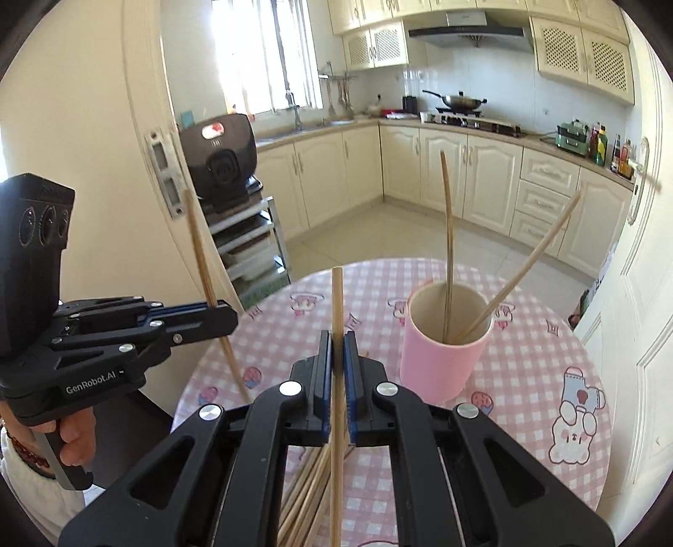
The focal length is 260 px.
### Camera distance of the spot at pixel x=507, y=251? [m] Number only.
1.52

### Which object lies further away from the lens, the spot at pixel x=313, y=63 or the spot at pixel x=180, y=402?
spot at pixel x=313, y=63

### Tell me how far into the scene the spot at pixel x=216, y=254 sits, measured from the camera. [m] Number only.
0.41

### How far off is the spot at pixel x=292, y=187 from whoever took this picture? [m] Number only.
1.65

